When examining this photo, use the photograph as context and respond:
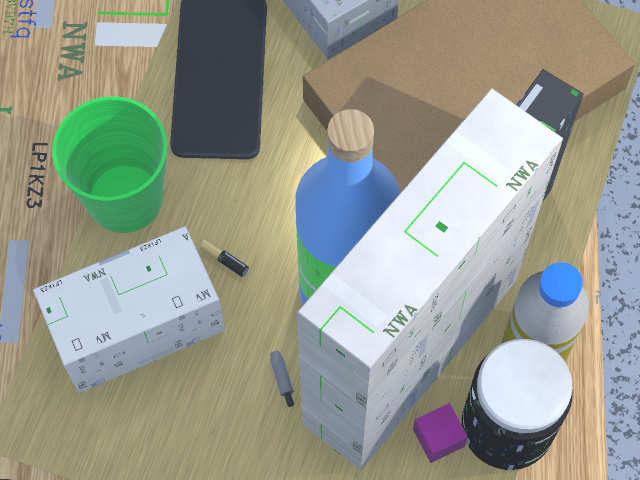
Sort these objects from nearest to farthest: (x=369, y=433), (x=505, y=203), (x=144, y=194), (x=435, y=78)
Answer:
(x=505, y=203), (x=369, y=433), (x=144, y=194), (x=435, y=78)

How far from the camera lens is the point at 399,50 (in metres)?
1.302

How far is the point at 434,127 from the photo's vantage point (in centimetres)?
127.5

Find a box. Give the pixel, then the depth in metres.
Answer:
(131, 309), 1.184 metres

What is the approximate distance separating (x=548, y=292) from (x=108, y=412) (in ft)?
1.219

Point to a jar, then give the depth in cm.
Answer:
(517,403), 111.0 cm

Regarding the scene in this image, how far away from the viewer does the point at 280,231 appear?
1.291 meters

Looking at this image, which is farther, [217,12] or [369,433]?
[217,12]

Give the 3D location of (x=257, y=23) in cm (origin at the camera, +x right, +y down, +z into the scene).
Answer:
(-5.5, -19.1, 135.6)

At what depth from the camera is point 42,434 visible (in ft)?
4.024

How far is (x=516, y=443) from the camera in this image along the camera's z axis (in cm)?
113.2

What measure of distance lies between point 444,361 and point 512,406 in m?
0.119

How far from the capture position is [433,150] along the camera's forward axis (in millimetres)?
1267

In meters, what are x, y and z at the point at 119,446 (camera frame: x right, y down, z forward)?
(-0.159, 0.164, 1.222)

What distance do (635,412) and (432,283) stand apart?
41.00 inches

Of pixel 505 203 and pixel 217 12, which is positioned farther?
pixel 217 12

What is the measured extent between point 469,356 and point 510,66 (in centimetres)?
24.8

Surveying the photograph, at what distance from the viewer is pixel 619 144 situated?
2.089 metres

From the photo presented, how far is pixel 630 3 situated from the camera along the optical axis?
7.124ft
